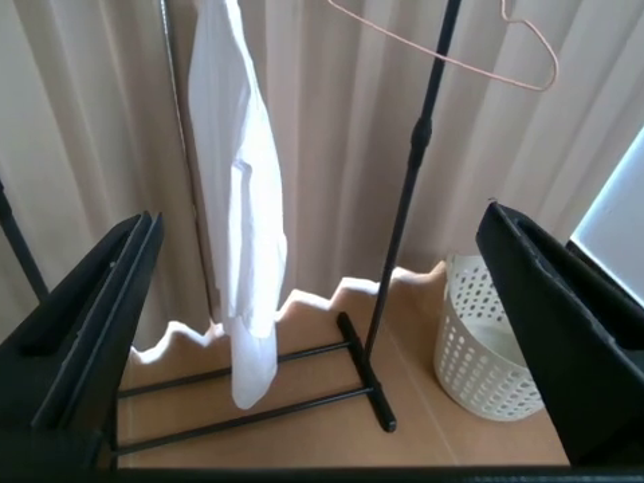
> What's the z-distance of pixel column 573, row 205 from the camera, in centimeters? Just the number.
162.6
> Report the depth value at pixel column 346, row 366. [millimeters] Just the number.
1368
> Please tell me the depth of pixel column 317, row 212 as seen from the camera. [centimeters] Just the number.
125.3
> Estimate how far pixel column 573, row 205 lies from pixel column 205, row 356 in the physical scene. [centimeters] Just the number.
137.0
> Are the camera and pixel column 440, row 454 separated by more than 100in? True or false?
False
